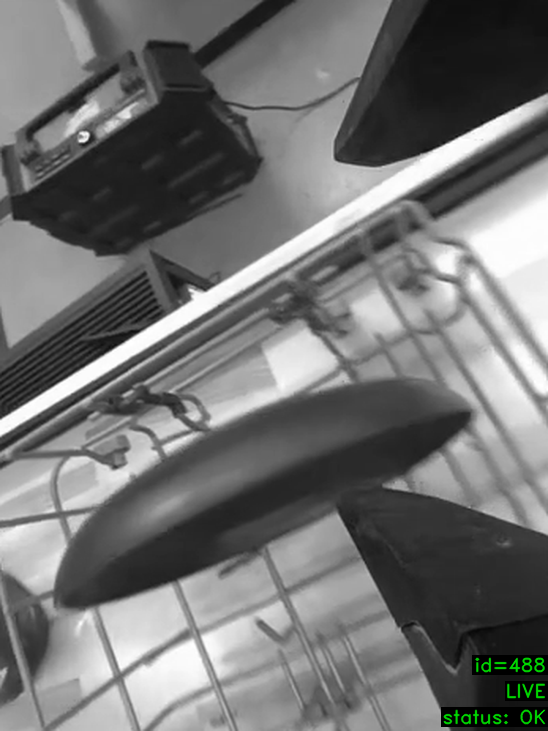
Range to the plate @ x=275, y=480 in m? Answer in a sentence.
Looking through the camera, the plate @ x=275, y=480 is about 0.157 metres away.
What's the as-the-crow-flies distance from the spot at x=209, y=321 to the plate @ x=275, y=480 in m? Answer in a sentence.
distance from the spot at x=209, y=321 to the plate @ x=275, y=480 is roughly 0.232 metres
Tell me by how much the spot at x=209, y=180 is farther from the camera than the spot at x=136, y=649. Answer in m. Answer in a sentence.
In this image, the spot at x=209, y=180 is behind the spot at x=136, y=649 by roughly 0.898 metres.
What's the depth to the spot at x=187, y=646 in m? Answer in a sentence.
The spot at x=187, y=646 appears at a camera distance of 0.371 metres.
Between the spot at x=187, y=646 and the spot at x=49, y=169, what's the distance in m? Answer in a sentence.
distance from the spot at x=187, y=646 to the spot at x=49, y=169 is roughly 1.047 metres
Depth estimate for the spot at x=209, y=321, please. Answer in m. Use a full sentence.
The camera's distance to the spot at x=209, y=321 comes out to 0.374 metres.
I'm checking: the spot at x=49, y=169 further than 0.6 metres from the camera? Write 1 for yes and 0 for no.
1
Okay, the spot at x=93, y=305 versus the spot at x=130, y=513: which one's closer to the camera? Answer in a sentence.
The nearer to the camera, of the spot at x=93, y=305 and the spot at x=130, y=513, is the spot at x=130, y=513.
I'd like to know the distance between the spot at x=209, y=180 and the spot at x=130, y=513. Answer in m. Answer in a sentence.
The distance separating the spot at x=209, y=180 and the spot at x=130, y=513 is roughly 1.237 metres.
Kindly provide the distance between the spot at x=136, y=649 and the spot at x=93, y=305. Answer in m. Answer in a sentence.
The 3D distance between the spot at x=136, y=649 and the spot at x=93, y=305 comes to 0.555 metres.
